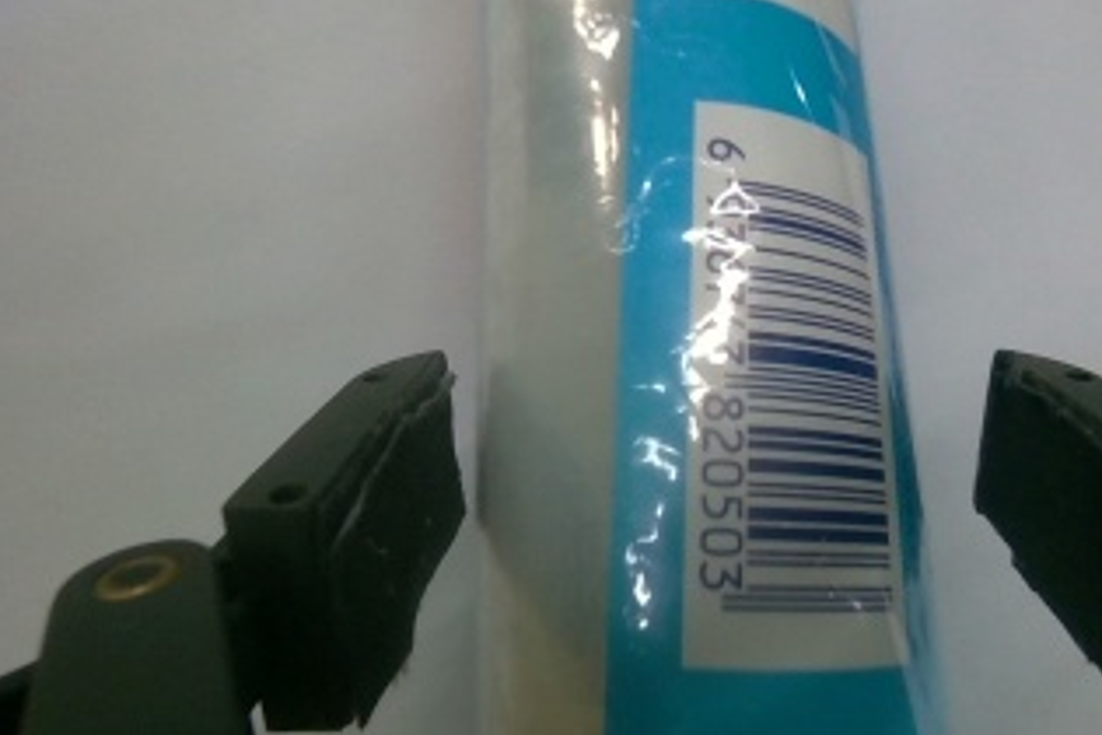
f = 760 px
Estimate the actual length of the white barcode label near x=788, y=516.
End to end, the white barcode label near x=788, y=516 spans about 6.6 centimeters.
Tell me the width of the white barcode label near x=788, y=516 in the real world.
The white barcode label near x=788, y=516 is approximately 2.1 centimeters in width.
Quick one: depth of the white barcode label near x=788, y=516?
Measured from the camera, the white barcode label near x=788, y=516 is 8.6 centimeters away.
